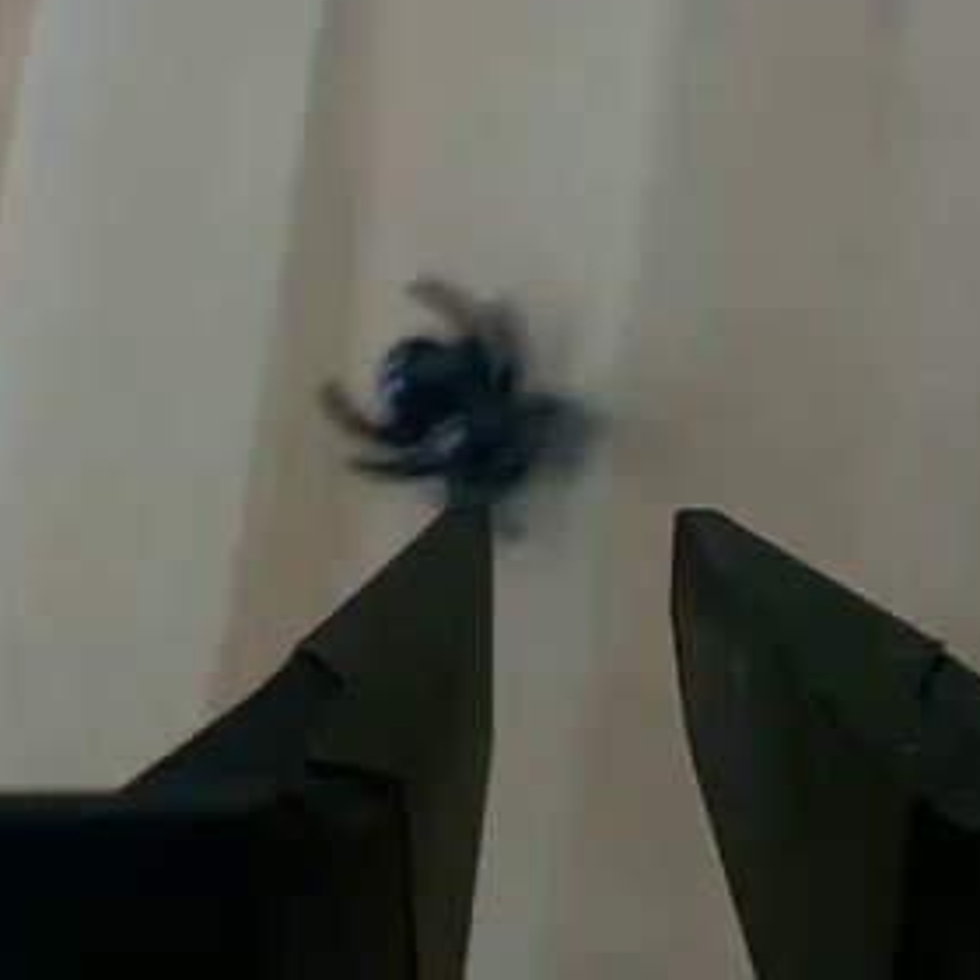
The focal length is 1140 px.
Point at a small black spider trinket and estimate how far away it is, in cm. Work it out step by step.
Position in the image: (456, 407)
Edge pixels: (389, 347), (545, 482)
Span in the image = √((545 - 389)² + (482 - 347)²) = 206 px
True span ≈ 2.6 cm
Depth = focal length · true span / span in the image = 1140 · 2.6 / 206 = 14.4 cm
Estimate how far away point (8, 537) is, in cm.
15.4
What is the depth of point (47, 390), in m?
0.155
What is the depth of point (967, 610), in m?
0.131
